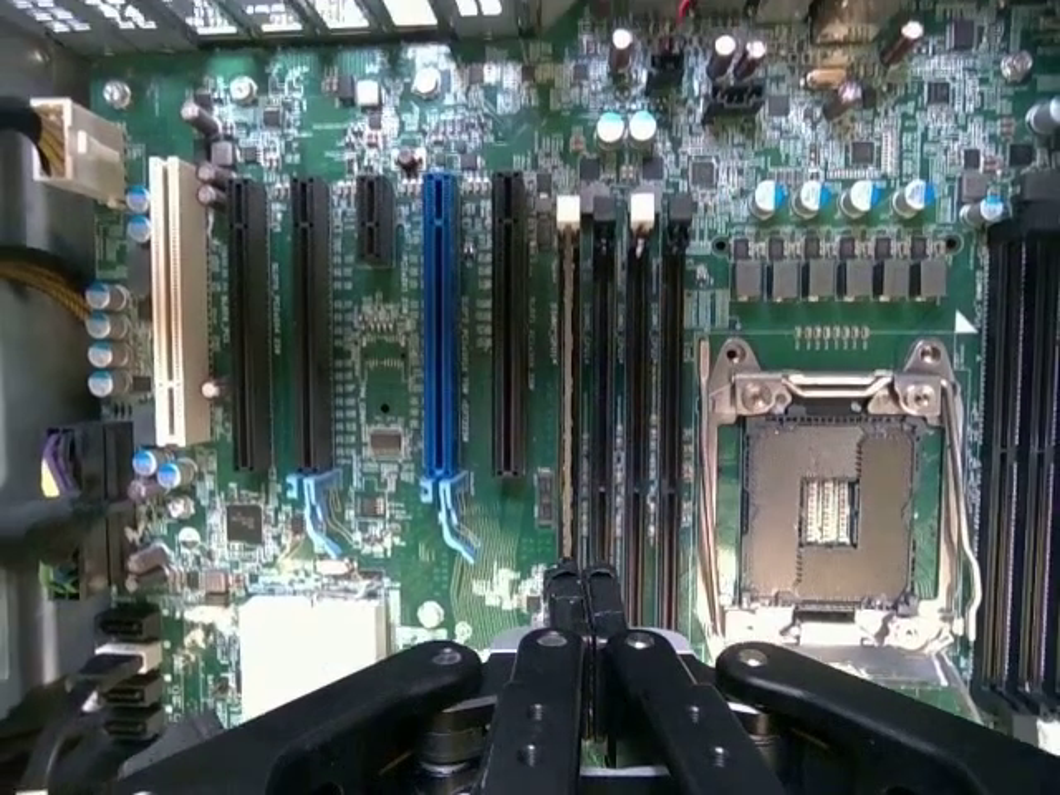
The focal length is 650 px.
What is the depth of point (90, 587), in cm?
19.3
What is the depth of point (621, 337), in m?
0.197
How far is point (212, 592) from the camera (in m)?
0.212
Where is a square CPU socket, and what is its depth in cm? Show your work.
Position in the image: (828, 496)
Edges: (824, 606), (830, 421)
Apparent size = sqrt((830 - 824)^2 + (606 - 421)^2) = 185 px
Physical size: about 5.6 cm
Depth = focal length * physical size / apparent size = 650 * 5.6 / 185 = 19.7 cm
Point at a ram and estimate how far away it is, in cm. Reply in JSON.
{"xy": [570, 390], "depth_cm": 18.2}
